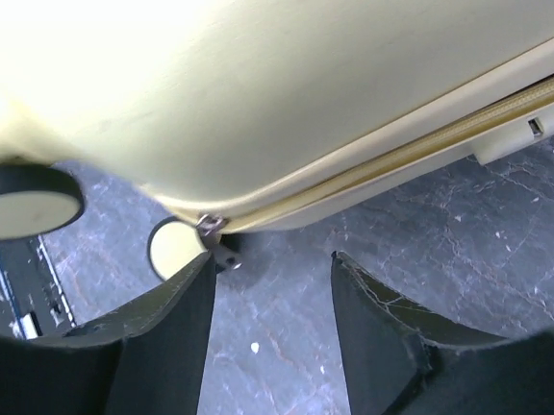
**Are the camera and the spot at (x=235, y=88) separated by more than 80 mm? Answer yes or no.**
Yes

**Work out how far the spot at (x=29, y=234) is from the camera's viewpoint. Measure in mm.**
About 180 mm

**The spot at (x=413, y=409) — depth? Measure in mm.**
About 64 mm

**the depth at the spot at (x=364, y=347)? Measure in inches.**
About 3.8 in

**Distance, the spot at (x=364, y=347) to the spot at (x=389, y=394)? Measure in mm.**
About 21 mm

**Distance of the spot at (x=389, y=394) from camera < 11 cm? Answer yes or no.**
Yes

